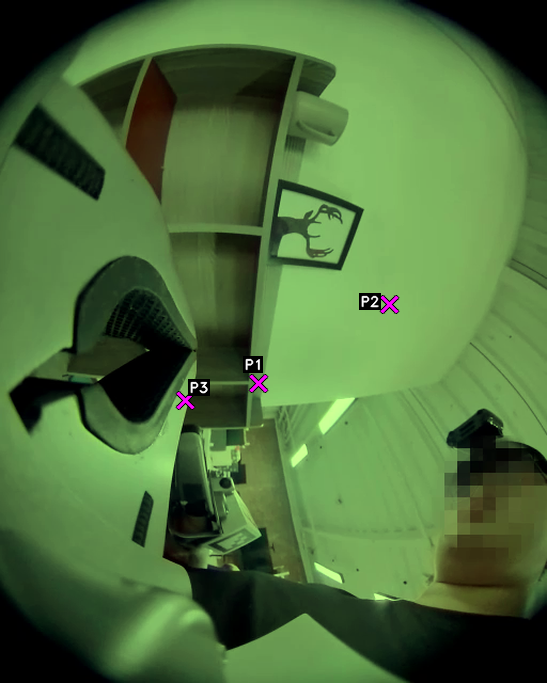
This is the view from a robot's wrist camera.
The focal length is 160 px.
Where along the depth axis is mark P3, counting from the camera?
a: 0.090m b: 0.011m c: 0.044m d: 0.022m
a
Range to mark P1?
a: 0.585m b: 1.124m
a
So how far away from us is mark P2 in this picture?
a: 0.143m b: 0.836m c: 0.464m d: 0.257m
c
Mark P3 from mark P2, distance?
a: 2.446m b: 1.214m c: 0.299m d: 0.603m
d
